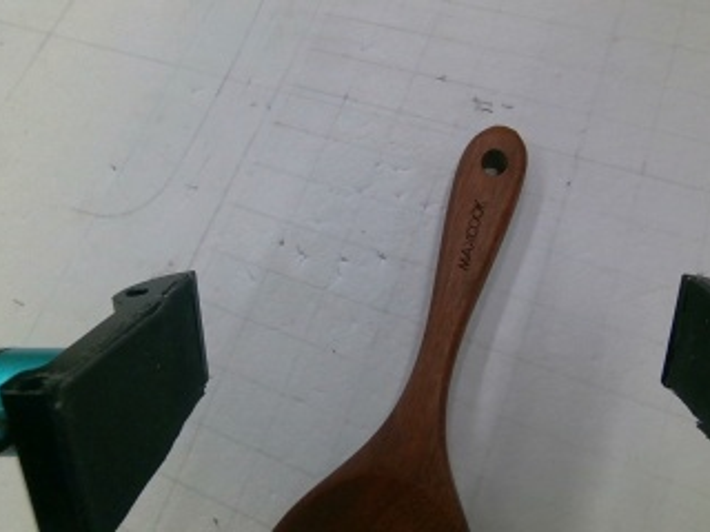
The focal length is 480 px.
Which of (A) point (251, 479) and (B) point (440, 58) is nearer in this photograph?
(A) point (251, 479)

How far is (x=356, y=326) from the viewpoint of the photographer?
0.171 m

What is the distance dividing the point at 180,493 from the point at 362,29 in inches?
7.67

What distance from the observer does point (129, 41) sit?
0.232 m

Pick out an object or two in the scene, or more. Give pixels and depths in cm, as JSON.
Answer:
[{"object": "spoon", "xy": [464, 267], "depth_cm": 15.7}]

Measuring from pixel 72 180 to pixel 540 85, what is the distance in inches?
7.83

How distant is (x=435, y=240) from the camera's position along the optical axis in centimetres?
17.5

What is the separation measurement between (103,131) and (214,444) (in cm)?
14.4

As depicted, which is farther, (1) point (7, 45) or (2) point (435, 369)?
(1) point (7, 45)

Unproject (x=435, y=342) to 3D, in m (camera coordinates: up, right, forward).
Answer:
(-0.024, 0.026, 0.151)

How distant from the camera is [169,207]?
0.200 m

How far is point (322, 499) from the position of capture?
145 millimetres

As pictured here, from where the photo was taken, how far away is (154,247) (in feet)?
0.641

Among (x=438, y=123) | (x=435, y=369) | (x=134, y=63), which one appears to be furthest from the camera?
(x=134, y=63)

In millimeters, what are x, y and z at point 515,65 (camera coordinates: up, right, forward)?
(82, 66, 191)

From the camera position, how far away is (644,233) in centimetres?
16.2

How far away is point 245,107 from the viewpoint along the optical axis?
0.208m

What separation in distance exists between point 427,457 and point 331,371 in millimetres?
44
